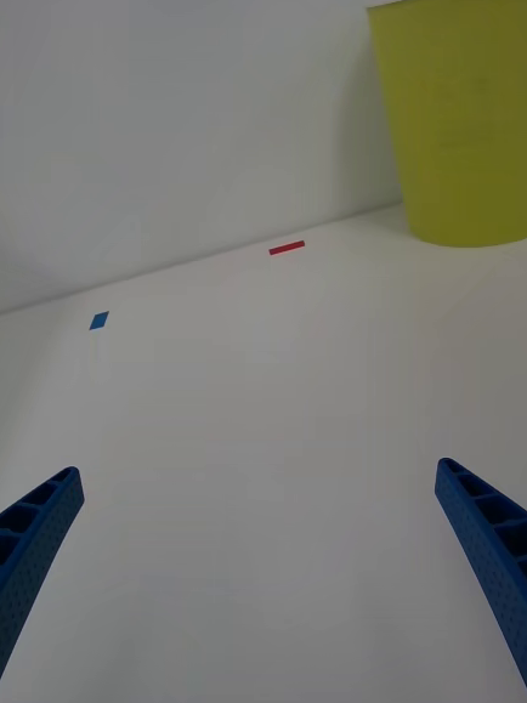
Which of these two is further from the camera: the surface at [183, 119], the surface at [162, 651]?
The surface at [183, 119]

Tell me the distance from the camera to the surface at [85, 123]. Report lengths in centimeters.
53.8 centimetres

Find the distance between the surface at [124, 489] and the camera. Report lengths in centimeters.
33.8 centimetres

What's farther from the viewpoint: the surface at [15, 672] or the surface at [234, 242]?
The surface at [234, 242]

Measure how far the surface at [183, 119] and the surface at [234, 242] are from each other. Report lengths in centimeters.
16.3 centimetres

